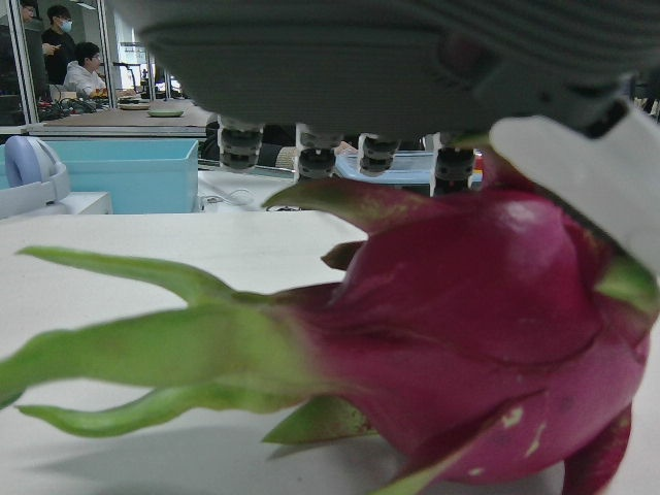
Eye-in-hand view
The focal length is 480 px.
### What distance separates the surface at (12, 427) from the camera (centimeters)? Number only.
19.2

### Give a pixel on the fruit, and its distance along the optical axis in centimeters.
(465, 331), 10.2 centimetres

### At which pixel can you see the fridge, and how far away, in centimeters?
fridge not found

